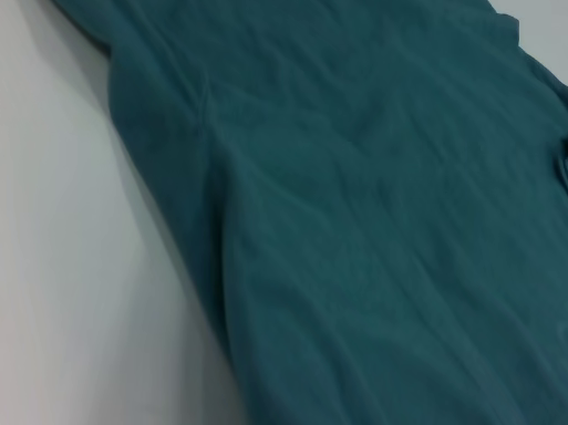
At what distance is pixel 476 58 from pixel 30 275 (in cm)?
43.8

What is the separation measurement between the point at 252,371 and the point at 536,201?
28.5 centimetres

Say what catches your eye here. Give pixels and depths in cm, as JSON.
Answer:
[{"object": "table", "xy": [12, 218], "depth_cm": 23.3}, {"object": "shirt", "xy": [357, 184], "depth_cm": 35.0}]

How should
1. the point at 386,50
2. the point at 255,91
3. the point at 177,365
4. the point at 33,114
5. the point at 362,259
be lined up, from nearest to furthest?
the point at 177,365, the point at 33,114, the point at 362,259, the point at 255,91, the point at 386,50

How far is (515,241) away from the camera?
39.7 centimetres

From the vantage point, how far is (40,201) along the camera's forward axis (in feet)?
0.799

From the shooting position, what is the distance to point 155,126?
0.292 metres

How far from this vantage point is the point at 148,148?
0.938ft

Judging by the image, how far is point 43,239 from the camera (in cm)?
23.4

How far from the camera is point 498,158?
0.458 metres

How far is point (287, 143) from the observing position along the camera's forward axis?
0.343 meters

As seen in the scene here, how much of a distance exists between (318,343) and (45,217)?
108 millimetres

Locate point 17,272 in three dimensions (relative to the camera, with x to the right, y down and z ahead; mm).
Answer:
(-88, 20, 220)

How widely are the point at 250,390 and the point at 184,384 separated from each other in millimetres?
23

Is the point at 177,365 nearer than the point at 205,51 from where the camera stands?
Yes

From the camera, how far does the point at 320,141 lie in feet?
1.181

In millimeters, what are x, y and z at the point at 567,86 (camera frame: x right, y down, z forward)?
(248, -110, 603)

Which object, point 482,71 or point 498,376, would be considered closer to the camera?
point 498,376
